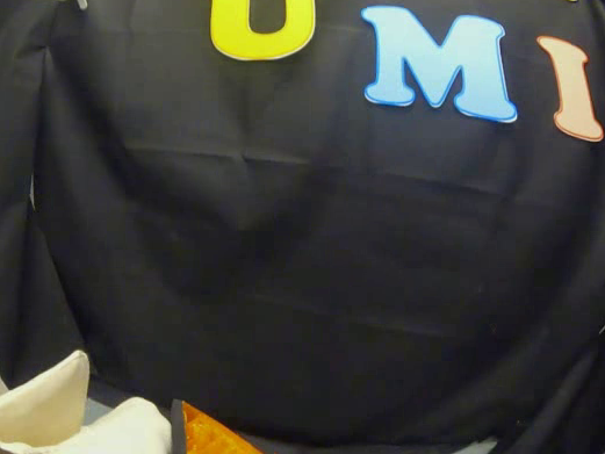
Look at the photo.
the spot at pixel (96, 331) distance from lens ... 84 cm.
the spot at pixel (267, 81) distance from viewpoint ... 76 cm.
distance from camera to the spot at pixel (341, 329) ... 79 cm.
